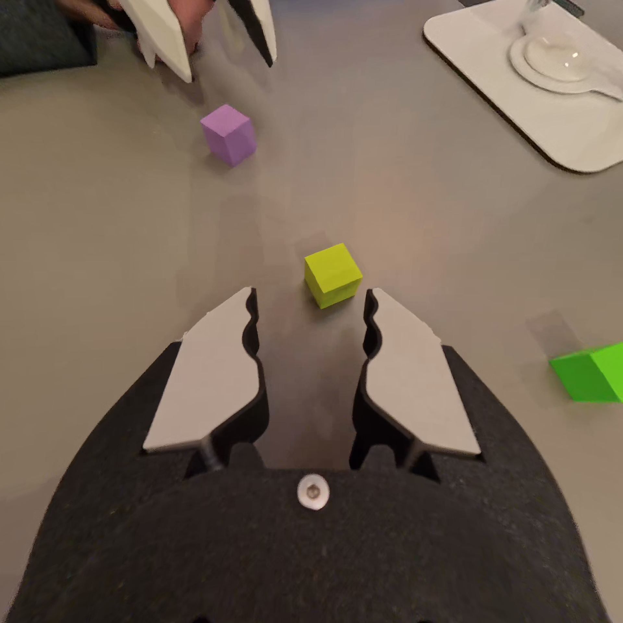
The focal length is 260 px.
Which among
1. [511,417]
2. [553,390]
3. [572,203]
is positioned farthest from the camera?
[572,203]

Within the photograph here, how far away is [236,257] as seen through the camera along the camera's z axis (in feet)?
0.586

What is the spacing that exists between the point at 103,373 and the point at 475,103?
1.175 feet

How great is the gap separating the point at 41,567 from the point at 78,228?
0.682 feet

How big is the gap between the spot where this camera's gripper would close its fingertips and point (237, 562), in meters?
0.114

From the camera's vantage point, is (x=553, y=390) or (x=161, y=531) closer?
(x=161, y=531)

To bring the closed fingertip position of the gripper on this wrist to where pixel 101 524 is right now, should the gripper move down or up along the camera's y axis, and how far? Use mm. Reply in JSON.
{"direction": "down", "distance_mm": 49}

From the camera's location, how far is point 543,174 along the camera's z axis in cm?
21.0

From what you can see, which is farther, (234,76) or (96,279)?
(234,76)

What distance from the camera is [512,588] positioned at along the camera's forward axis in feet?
0.128

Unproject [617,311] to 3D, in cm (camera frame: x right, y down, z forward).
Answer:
(20.1, 0.0, 17.1)

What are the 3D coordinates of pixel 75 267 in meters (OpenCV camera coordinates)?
(-0.155, -0.029, 0.172)

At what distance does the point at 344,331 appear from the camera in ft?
0.535

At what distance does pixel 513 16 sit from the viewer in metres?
0.275

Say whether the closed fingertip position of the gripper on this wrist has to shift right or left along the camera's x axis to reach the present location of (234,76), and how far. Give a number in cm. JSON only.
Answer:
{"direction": "left", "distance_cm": 7.2}

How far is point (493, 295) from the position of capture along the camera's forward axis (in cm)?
17.4

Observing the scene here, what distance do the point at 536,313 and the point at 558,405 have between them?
5.6cm

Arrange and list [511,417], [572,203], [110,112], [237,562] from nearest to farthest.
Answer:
[237,562] < [511,417] < [572,203] < [110,112]

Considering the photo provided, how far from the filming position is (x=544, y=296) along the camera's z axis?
0.174 m

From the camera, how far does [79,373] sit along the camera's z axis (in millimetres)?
150

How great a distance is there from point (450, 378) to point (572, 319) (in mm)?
157

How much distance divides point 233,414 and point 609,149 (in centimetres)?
34.2

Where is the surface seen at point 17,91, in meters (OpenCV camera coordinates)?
(-0.255, -0.191, 0.226)

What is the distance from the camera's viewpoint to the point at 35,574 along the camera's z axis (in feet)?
0.139

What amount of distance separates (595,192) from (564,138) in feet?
0.176

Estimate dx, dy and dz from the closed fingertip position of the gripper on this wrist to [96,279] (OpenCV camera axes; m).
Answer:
(-0.141, -0.011, 0.027)

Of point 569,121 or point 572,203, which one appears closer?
point 572,203
